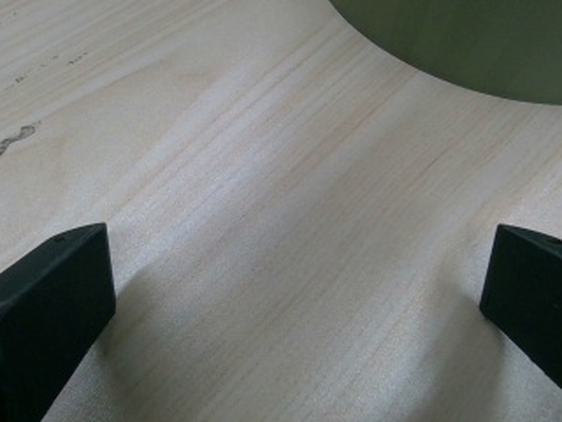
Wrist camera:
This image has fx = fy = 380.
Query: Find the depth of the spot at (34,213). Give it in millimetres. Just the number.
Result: 106
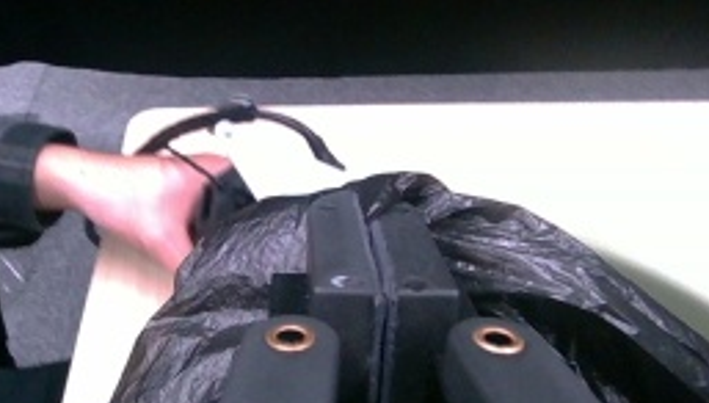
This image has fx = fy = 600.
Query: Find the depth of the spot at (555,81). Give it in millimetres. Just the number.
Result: 1453
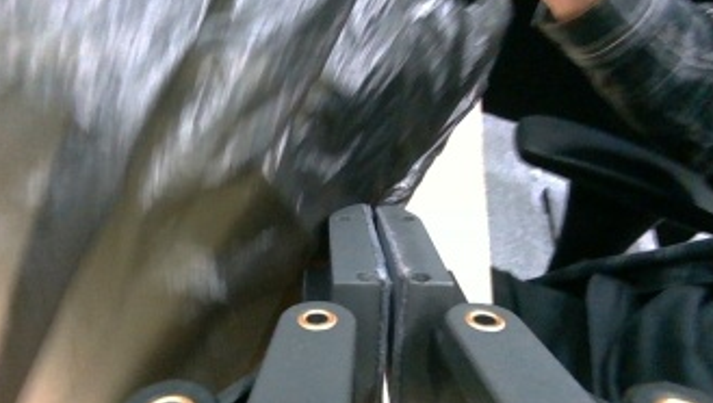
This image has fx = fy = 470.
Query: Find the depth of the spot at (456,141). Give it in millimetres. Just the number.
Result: 461
